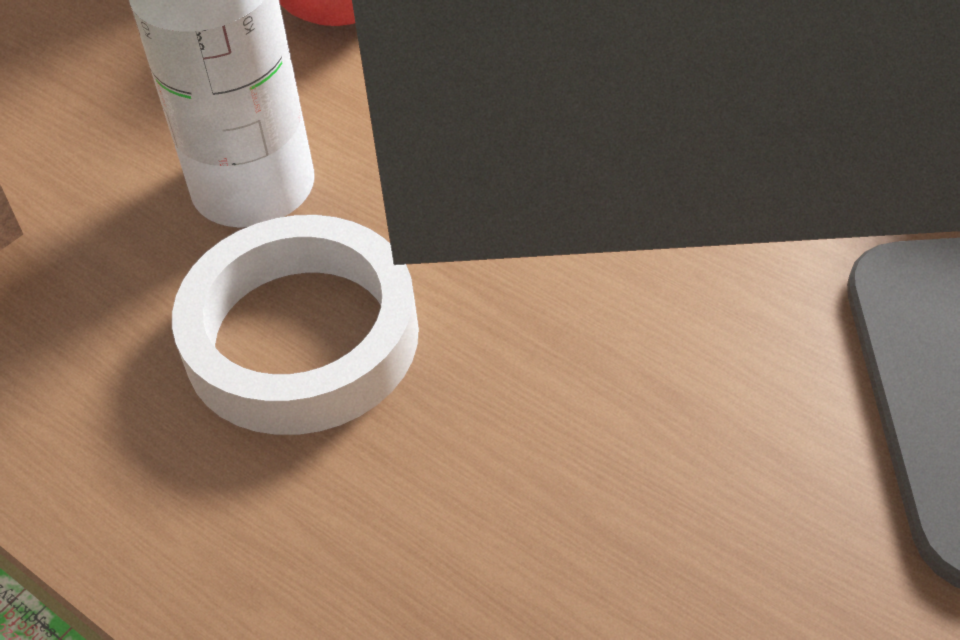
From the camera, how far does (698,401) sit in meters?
0.555

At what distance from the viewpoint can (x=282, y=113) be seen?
597 mm

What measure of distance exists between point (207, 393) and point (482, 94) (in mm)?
212

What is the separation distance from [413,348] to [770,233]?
0.179 meters

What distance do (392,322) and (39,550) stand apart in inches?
6.52

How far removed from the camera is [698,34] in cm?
38.9

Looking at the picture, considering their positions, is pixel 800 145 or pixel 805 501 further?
pixel 805 501

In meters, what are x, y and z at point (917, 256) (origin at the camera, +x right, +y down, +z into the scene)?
(0.190, -0.028, 0.585)

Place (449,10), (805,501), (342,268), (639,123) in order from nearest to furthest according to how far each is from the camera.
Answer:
(449,10) < (639,123) < (805,501) < (342,268)

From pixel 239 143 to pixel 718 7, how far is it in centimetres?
27.2

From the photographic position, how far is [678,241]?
45.8 centimetres

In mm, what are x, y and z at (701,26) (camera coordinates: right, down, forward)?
(64, -84, 387)

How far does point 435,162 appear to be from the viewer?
16.75 inches

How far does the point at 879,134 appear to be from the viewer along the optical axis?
0.422 metres

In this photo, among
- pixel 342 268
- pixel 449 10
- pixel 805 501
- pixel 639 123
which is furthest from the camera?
pixel 342 268

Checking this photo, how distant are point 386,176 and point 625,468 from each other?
173 mm

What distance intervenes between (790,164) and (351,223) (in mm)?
228

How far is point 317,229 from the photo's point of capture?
0.596 meters

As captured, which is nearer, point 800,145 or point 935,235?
point 800,145

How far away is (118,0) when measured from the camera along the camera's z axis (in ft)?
2.455

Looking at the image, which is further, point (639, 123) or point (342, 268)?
point (342, 268)

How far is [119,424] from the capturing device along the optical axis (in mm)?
564

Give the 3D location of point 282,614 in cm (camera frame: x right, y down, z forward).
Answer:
(-7.4, 11.0, 50.4)
